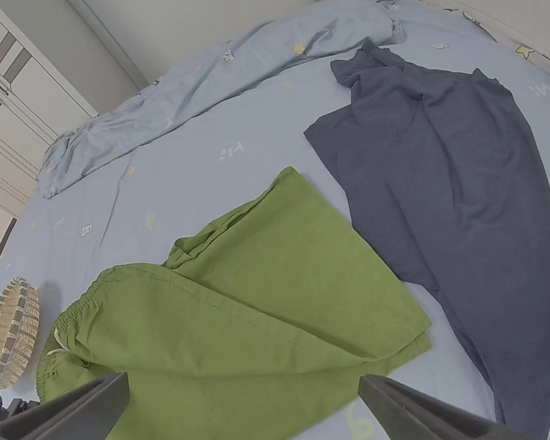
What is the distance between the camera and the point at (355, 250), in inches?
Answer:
10.6 inches
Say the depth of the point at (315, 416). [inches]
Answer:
7.3 inches
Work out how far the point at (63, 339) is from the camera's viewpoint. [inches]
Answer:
11.1 inches
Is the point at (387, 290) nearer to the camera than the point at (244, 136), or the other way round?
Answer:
The point at (387, 290)
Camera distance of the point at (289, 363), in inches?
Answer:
8.6 inches
